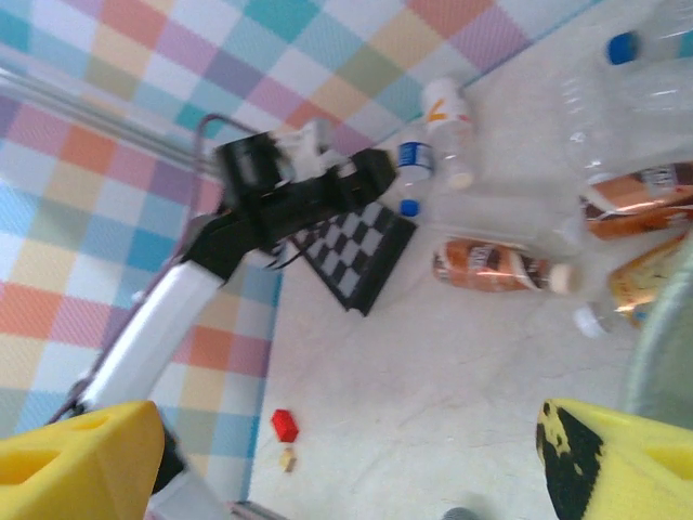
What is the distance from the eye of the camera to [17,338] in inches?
29.16

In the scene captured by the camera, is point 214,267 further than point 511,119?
No

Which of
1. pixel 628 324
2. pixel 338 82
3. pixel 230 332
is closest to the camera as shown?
pixel 628 324

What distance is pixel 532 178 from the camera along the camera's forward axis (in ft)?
1.785

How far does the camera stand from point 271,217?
485 millimetres

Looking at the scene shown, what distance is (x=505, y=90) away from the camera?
24.71 inches

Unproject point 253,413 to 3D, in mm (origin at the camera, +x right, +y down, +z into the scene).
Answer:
(-201, 348, 972)

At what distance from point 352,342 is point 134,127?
66.9 centimetres

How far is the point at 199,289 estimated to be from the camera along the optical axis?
454mm

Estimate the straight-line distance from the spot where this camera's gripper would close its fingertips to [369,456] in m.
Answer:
0.591

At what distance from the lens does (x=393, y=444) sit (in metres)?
0.595

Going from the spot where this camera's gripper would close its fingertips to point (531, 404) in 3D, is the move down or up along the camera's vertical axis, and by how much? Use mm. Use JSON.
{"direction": "down", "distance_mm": 120}

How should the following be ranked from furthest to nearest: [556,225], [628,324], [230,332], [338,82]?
1. [230,332]
2. [338,82]
3. [556,225]
4. [628,324]

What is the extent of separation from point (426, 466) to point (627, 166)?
421 mm

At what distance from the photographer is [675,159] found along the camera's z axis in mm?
415

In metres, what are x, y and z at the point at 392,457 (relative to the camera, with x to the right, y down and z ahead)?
(0.071, 0.273, 0.590)

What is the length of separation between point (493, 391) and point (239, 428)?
64.1 cm

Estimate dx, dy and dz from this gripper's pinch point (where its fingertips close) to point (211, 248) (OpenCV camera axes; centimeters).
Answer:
(-13.9, -4.9, 35.9)

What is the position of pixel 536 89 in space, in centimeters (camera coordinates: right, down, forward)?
(26.8, -23.7, 58.1)

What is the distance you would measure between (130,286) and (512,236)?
2.440ft

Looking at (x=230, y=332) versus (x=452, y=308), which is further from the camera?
(x=230, y=332)

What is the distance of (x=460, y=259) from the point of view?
51.7cm

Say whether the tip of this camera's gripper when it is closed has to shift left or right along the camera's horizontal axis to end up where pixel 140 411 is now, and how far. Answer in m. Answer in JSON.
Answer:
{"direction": "left", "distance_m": 0.042}

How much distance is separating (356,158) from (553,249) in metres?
0.251

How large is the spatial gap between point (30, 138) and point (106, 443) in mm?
983

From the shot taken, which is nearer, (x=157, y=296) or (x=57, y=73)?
(x=157, y=296)

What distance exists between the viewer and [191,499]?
486 mm
